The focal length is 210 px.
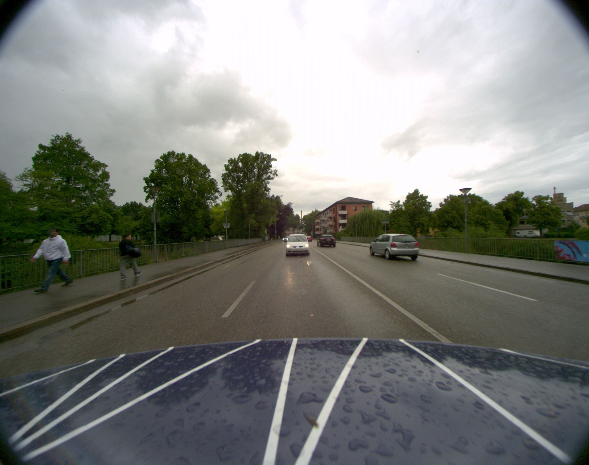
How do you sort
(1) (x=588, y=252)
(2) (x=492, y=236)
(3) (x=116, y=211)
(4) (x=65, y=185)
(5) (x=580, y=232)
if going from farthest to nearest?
1. (3) (x=116, y=211)
2. (4) (x=65, y=185)
3. (5) (x=580, y=232)
4. (2) (x=492, y=236)
5. (1) (x=588, y=252)

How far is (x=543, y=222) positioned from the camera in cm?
5689

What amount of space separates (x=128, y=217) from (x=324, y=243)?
86.9 m

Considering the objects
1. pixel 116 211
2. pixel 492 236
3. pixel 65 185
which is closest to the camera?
pixel 492 236

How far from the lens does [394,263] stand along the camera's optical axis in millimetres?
10650

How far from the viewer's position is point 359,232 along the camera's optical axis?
50.0 meters

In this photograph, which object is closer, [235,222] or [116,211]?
[235,222]

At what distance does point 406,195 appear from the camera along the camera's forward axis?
5797 cm

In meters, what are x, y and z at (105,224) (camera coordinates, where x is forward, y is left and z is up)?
(48.07, 44.31, 2.41)

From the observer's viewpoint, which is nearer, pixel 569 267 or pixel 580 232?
pixel 569 267

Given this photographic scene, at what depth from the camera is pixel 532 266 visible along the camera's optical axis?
872 cm

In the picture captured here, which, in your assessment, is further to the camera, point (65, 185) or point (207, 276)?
point (65, 185)

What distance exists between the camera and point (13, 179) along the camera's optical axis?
130 feet

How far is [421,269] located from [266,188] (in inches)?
1764

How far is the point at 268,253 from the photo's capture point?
1852 centimetres

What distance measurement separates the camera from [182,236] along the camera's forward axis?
4626cm

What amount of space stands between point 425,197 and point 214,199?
5199 cm

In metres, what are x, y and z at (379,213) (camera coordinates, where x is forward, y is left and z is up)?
(49.21, -20.00, 4.93)

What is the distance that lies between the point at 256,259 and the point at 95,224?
50138 millimetres

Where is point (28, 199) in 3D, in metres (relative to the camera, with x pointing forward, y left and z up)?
(41.50, 53.68, 6.98)

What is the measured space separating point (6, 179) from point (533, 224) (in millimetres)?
124112

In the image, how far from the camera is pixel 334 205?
6822 centimetres

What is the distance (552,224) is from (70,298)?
9200cm
